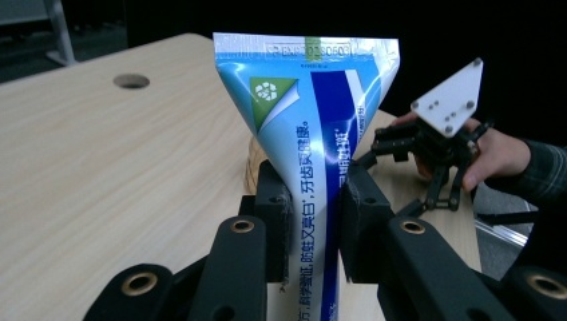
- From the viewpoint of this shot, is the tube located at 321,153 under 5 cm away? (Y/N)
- N.
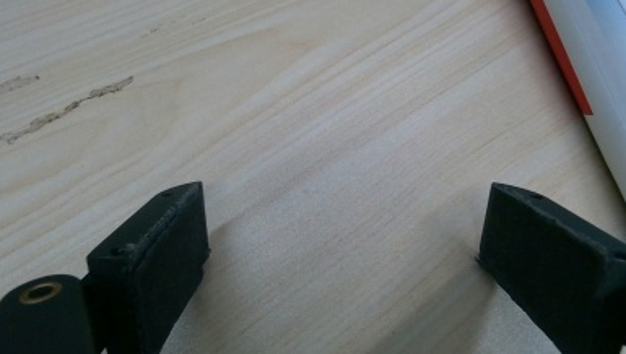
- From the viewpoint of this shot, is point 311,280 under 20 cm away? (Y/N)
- Y.
